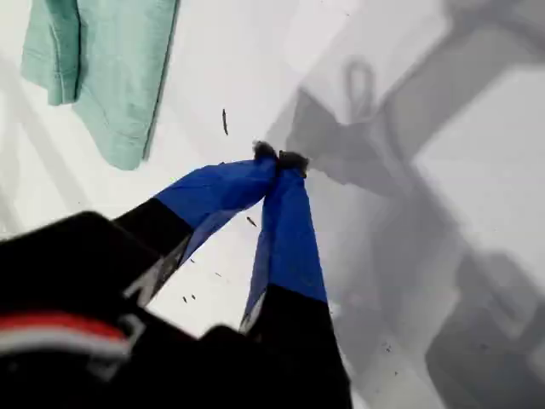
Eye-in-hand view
The camera sees the spot at pixel [515, 151] at a depth of eleven centimetres.
The depth of the spot at pixel [222, 109] is eighteen centimetres.
distance from the spot at pixel [502, 145] to the spot at pixel [541, 60] is roughly two centimetres
The segment joining the spot at pixel [515, 151] and the spot at pixel [222, 109] has a length of eleven centimetres.
